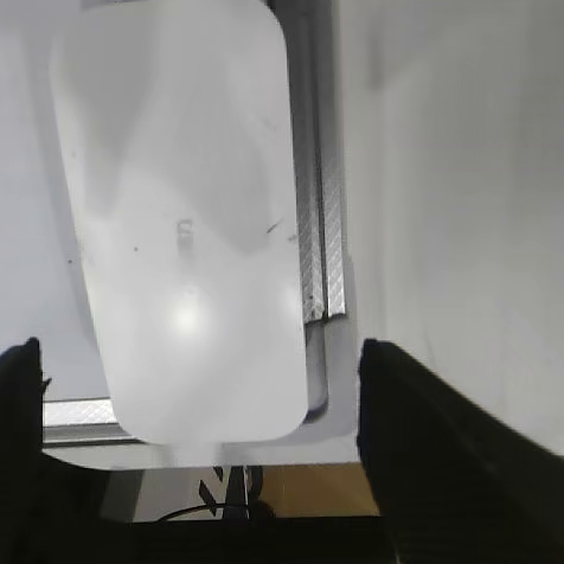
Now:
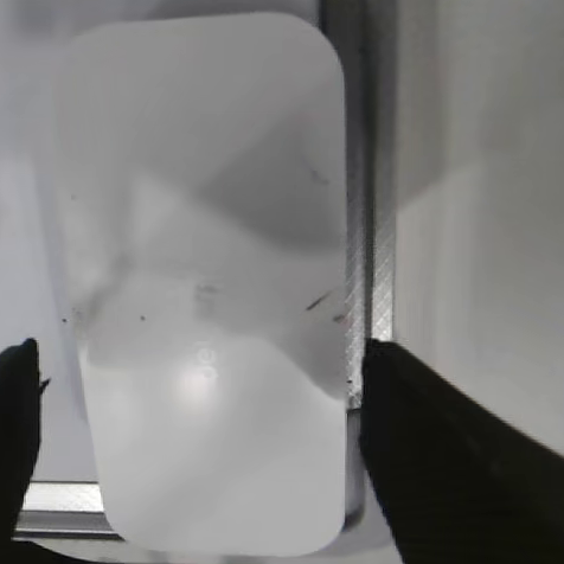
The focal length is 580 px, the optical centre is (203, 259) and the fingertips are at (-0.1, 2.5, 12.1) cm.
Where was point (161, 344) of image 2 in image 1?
[153, 275]
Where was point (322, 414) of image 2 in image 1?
[286, 324]
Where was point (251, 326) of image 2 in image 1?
[224, 253]
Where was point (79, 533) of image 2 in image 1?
[96, 441]
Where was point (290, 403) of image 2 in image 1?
[260, 315]
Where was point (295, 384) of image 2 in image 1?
[262, 298]
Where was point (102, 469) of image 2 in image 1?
[113, 386]
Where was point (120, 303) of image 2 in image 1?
[117, 243]
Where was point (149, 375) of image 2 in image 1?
[147, 302]
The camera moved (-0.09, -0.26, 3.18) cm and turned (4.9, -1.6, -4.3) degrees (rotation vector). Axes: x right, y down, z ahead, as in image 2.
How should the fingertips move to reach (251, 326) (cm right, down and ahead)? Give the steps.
In image 1: (224, 253)
Lens distortion: small
Corrected for the turn = (224, 253) rotated by (-4.9, 1.6, 4.3) degrees = (239, 305)
Parallax in y = 305 − 326 = -21 px
Pixels from centre = 305 − 259 = 46 px
Depth = (focal length × move down − pixels from centre × move ahead) ÷ parallax = (580 × (-0.26) − 46 × 3.18) ÷ (-21) = (-150.8 − 146.28) ÷ (-21) = -297.08 ÷ (-21) = 14.1 cm
Right of the camera = (x − centre x) × depth ÷ focal length = (251 − 203) × 14.1 ÷ 580 = 1.2 cm
Down from the camera = (y − centre y) × depth ÷ focal length = (326 − 259) × 14.1 ÷ 580 = 1.6 cm
From the fingertips = (right, down, depth) − fingertips = (1.2, 1.6, 14.1) − (-0.1, 2.5, 12.1) = (1.3, -0.9, 2.0) cm
Would the fingertips close on that exact spot? no
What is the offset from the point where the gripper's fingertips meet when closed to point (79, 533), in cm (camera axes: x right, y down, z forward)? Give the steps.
In image 1: (96, 441)
Lens distortion: small
Corrected for the turn = (96, 441) rotated by (-4.9, 1.6, 4.3) degrees = (94, 488)
Parallax in y = 488 − 533 = -45 px
Pixels from centre = 488 − 259 = 229 px
Depth = (focal length × move down − pixels from centre × move ahead) ÷ parallax = (580 × (-0.26) − 229 × 3.18) ÷ (-45) = (-150.8 − 728.22) ÷ (-45) = -879.02 ÷ (-45) = 19.5 cm
Right of the camera = (x − centre x) × depth ÷ focal length = (79 − 203) × 19.5 ÷ 580 = -4.2 cm
Down from the camera = (y − centre y) × depth ÷ focal length = (533 − 259) × 19.5 ÷ 580 = 9.2 cm
From the fingertips = (right, down, depth) − fingertips = (-4.2, 9.2, 19.5) − (-0.1, 2.5, 12.1) = (-4.1, 6.7, 7.4) cm
Would the fingertips close on that exact spot? no
